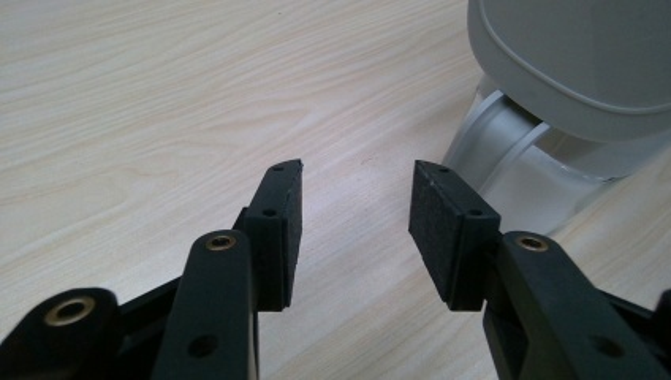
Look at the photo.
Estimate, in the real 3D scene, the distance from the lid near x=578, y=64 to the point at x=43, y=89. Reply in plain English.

The actual distance between the lid near x=578, y=64 and the point at x=43, y=89 is close to 31.8 cm.

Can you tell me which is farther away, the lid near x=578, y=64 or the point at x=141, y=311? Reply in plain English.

Comparing the lid near x=578, y=64 with the point at x=141, y=311, the object at greater depth is the lid near x=578, y=64.

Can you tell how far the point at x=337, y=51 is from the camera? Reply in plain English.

From where the picture was taken, the point at x=337, y=51 is about 28.5 cm away.

